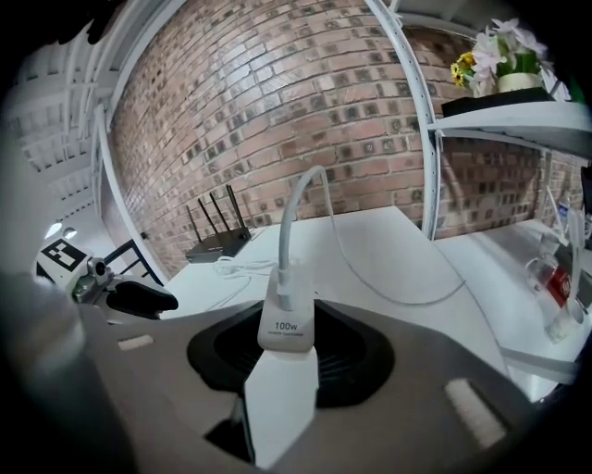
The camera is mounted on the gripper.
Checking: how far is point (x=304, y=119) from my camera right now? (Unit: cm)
37.9 centimetres
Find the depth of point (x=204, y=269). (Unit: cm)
41.9 centimetres
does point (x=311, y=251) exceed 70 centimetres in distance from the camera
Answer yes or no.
No
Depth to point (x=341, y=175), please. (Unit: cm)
43.8 centimetres
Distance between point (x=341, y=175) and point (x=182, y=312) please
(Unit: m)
0.609 metres
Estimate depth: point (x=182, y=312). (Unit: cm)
26.1 centimetres
